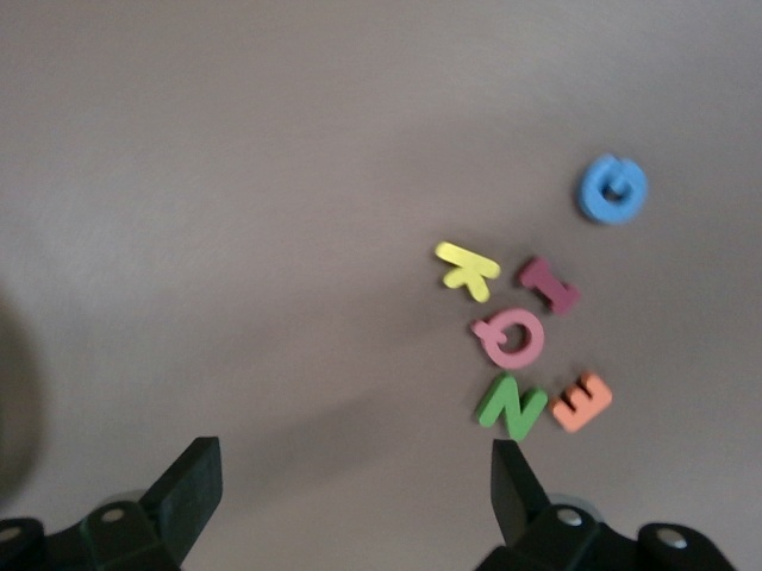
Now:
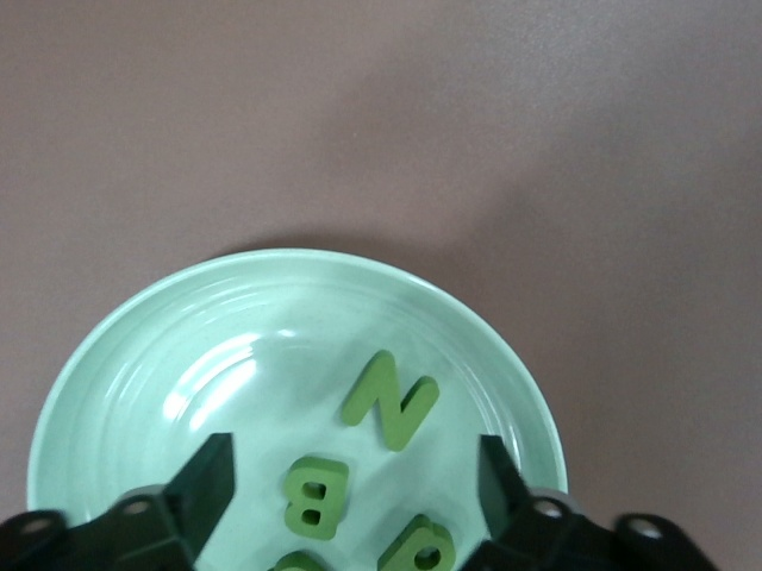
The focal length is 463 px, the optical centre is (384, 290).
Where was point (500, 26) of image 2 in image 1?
[29, 91]
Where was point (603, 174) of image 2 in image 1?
[100, 232]
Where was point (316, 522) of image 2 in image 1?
out of view
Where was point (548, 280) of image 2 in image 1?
[44, 299]
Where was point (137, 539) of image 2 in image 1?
on the gripper
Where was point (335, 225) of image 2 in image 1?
out of view
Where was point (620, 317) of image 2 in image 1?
[101, 344]
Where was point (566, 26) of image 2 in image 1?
[85, 109]
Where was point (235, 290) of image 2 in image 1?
out of view
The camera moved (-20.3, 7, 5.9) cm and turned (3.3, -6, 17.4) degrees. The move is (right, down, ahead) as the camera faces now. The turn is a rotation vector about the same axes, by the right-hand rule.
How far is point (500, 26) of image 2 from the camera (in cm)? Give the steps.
In image 1: (29, 91)
Lens distortion: small
Without the rotation = (29, 91) rotated by (-3.3, 6, -17.4) degrees = (70, 232)
Parallax in x = 70 - 500 = -430 px
Pixels from centre = 70 - 384 = -314 px
Depth = (focal length * move right - pixels from centre * move ahead) / parallax = (463 * (-20.3) - (-314) * 5.9) / (-430) = (-9398.9 - (-1852.6)) / (-430) = -7546.3 / (-430) = 17.5 cm
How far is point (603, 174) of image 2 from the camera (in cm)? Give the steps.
In image 1: (100, 232)
Lens distortion: small
Without the rotation = (100, 232) rotated by (-3.3, 6, -17.4) degrees = (162, 336)
Parallax in x = 162 - 603 = -441 px
Pixels from centre = 162 - 384 = -222 px
Depth = (focal length * move right - pixels from centre * move ahead) / parallax = (463 * (-20.3) - (-222) * 5.9) / (-441) = (-9398.9 - (-1309.8)) / (-441) = -8089.1 / (-441) = 18.3 cm
